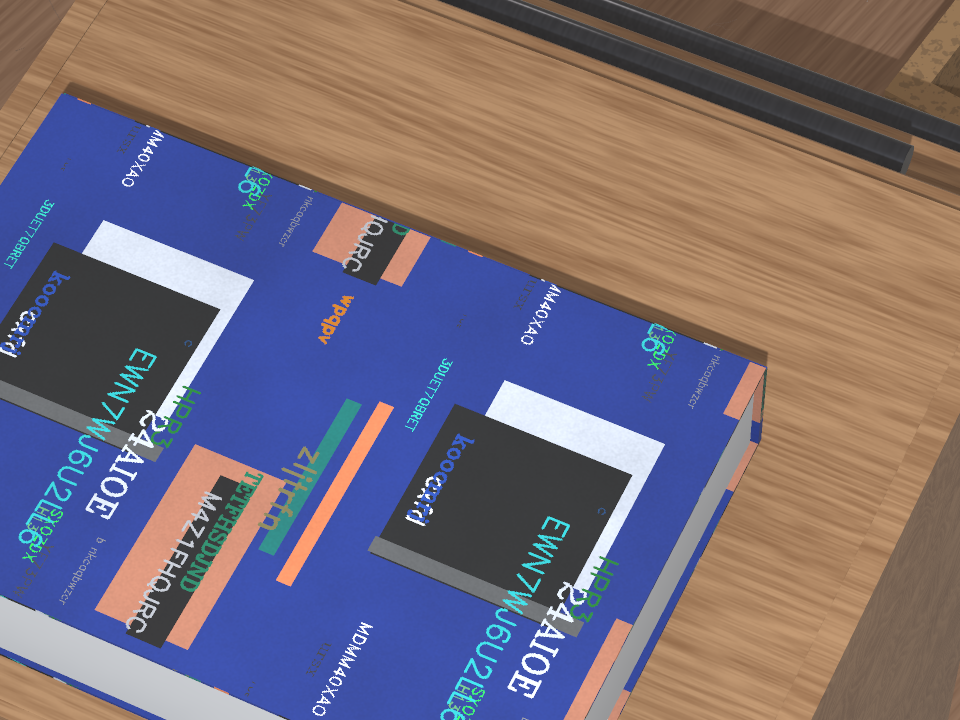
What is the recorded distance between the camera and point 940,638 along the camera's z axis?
1045 mm

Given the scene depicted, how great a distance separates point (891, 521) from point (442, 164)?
15.5 cm

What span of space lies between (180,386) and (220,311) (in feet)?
0.08

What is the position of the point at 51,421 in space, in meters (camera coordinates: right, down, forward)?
(-0.103, 0.015, 0.858)

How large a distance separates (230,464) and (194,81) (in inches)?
5.70

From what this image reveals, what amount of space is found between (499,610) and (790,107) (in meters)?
0.23

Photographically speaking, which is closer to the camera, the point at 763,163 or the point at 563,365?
the point at 563,365

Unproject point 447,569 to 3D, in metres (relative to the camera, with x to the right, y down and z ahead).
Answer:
(-0.008, 0.049, 0.834)

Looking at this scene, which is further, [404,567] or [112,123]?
[112,123]

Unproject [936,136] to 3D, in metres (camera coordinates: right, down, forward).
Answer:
(0.141, -0.069, 1.107)

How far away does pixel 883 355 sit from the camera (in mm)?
904

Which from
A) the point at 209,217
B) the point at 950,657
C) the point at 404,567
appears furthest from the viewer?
the point at 950,657

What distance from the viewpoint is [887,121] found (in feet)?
3.65

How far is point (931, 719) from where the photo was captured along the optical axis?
3.630ft

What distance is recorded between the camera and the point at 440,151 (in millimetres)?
941

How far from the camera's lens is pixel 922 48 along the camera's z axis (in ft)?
4.35

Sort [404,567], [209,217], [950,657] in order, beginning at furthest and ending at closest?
[950,657] > [209,217] > [404,567]

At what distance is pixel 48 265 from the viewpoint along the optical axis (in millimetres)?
882

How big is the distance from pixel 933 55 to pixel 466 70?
1.338ft

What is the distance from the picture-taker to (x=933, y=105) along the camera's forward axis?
1.31m

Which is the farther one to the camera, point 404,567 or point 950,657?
point 950,657

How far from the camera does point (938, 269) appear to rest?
3.011ft

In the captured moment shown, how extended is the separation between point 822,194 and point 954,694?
0.38 m
